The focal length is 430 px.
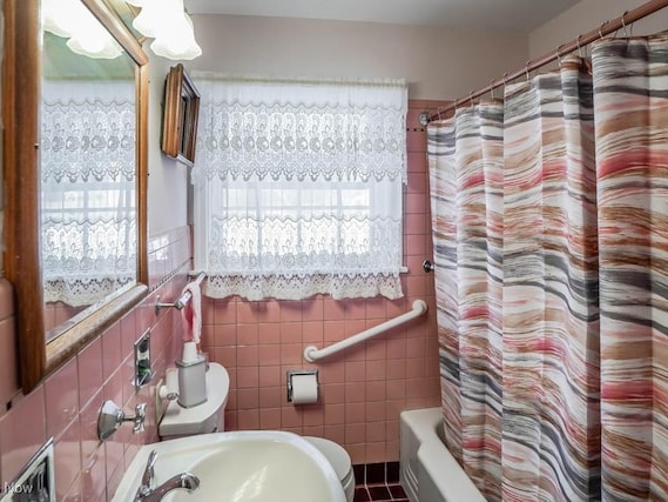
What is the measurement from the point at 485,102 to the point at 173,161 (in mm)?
1238

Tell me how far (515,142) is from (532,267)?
0.43 m

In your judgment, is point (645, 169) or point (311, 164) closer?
point (645, 169)

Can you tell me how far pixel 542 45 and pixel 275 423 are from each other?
93.3 inches

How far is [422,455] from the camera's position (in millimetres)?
1818

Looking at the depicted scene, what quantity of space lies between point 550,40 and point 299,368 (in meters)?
2.07

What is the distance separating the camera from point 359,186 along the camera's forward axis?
2.10 m

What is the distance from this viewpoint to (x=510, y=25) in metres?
2.18

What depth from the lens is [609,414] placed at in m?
1.06

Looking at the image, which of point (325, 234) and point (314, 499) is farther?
point (325, 234)

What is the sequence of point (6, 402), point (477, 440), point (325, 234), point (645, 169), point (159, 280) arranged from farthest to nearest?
point (325, 234), point (477, 440), point (159, 280), point (645, 169), point (6, 402)

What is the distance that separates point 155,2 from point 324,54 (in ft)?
3.81

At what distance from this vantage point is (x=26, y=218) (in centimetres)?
58

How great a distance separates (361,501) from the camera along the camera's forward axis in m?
2.10

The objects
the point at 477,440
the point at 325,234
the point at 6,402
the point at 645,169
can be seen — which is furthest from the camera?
the point at 325,234

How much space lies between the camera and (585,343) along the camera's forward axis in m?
1.14

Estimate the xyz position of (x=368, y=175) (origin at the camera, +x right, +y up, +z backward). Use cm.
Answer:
(17, 37, -208)

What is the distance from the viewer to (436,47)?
7.21 feet

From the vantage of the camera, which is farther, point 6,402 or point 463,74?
point 463,74

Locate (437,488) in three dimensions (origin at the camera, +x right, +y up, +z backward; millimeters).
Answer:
(391, -897, -1610)

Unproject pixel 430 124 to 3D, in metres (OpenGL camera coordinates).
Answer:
(0.47, 0.62, -2.09)

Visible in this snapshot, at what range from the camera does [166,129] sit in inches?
58.3

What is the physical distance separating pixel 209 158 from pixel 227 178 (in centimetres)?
12
